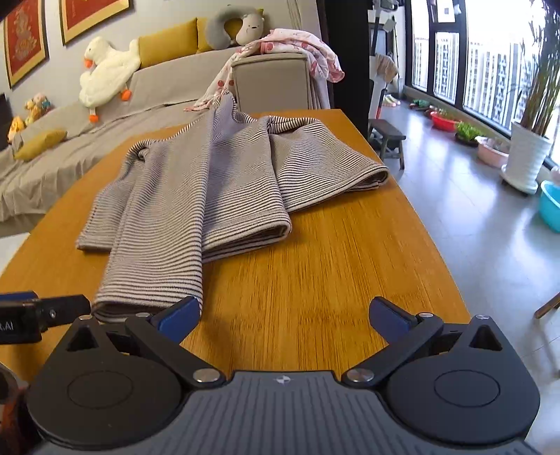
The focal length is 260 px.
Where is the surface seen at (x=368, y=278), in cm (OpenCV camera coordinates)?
(5.8, 2.8, 17.0)

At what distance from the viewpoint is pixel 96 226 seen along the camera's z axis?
21.9cm

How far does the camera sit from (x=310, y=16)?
0.86m

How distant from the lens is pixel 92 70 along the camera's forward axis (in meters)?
1.15

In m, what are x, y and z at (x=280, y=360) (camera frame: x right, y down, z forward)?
(-0.002, 0.068, 0.132)

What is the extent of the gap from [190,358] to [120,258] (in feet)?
0.54

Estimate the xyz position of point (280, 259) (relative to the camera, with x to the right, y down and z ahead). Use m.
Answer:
(-0.002, 0.017, 0.190)

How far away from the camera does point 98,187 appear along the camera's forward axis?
338 mm

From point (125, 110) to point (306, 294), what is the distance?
5.385 feet

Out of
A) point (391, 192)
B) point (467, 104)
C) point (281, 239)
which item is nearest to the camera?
point (281, 239)

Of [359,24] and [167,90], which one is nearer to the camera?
[359,24]

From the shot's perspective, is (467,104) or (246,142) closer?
(246,142)

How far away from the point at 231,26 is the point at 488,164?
6.411ft

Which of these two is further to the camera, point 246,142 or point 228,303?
point 246,142

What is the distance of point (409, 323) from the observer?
0.280 feet

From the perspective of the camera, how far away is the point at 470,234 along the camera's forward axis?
95.1cm

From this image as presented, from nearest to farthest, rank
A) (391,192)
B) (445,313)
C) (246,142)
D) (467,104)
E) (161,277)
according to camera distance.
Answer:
(445,313), (161,277), (391,192), (246,142), (467,104)

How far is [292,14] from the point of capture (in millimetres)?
894

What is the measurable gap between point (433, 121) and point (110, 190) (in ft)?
8.80

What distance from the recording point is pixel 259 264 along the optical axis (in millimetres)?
187

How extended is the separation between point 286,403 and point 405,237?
0.600 feet

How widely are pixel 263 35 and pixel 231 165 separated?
133.4cm

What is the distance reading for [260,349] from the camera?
138 millimetres
